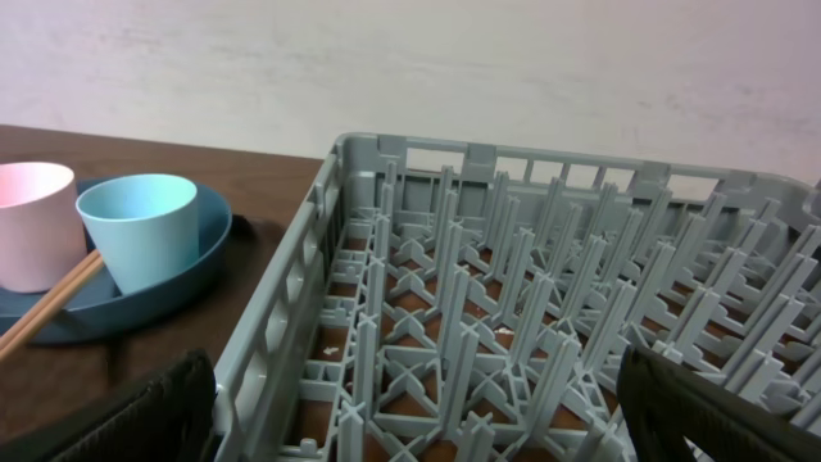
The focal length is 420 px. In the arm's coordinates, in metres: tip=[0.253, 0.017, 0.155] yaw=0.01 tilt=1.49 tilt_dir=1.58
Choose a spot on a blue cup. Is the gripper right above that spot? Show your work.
Blue cup: at (155, 230)
Spot straight below the gripper: below the picture
Gap right in the picture ≈ -0.169 m
Gap up in the picture ≈ 0.178 m
Picture right, in the arm's axes = (cos(yaw), sin(yaw)) = (cos(0.01), sin(0.01)) = (1.000, 0.010)
Picture up, in the arm's axes = (-sin(yaw), cos(yaw)) = (-0.010, 1.000)
Move = gap right × picture right + gap up × picture up = -0.169 × (1.000, 0.010) + 0.178 × (-0.010, 1.000) = (-0.171, 0.176) m
Target = tip + move = (0.253, 0.017) + (-0.171, 0.176) = (0.082, 0.193) m
Distance to move = √((-0.171)² + 0.176²) = 0.245 m
Lined up (within 0.02 m)? 0.245 ≥ 0.02, so no
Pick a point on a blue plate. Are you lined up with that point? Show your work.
Blue plate: at (100, 313)
Spot straight below the gripper: below the picture
Gap right in the picture ≈ -0.192 m
Gap up in the picture ≈ 0.137 m
Picture right, in the arm's axes = (cos(yaw), sin(yaw)) = (cos(0.01), sin(0.01)) = (1.000, 0.010)
Picture up, in the arm's axes = (-sin(yaw), cos(yaw)) = (-0.010, 1.000)
Move = gap right × picture right + gap up × picture up = -0.192 × (1.000, 0.010) + 0.137 × (-0.010, 1.000) = (-0.193, 0.135) m
Target = tip + move = (0.253, 0.017) + (-0.193, 0.135) = (0.060, 0.152) m
Distance to move = √((-0.193)² + 0.135²) = 0.236 m
Lined up (within 0.02 m)? 0.236 ≥ 0.02, so no
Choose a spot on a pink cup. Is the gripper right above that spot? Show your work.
Pink cup: at (41, 223)
Spot straight below the gripper: below the picture
Gap right in the picture ≈ -0.254 m
Gap up in the picture ≈ 0.186 m
Picture right, in the arm's axes = (cos(yaw), sin(yaw)) = (cos(0.01), sin(0.01)) = (1.000, 0.010)
Picture up, in the arm's axes = (-sin(yaw), cos(yaw)) = (-0.010, 1.000)
Move = gap right × picture right + gap up × picture up = -0.254 × (1.000, 0.010) + 0.186 × (-0.010, 1.000) = (-0.256, 0.183) m
Target = tip + move = (0.253, 0.017) + (-0.256, 0.183) = (-0.003, 0.200) m
Distance to move = √((-0.256)² + 0.183²) = 0.315 m
Lined up (within 0.02 m)? 0.315 ≥ 0.02, so no
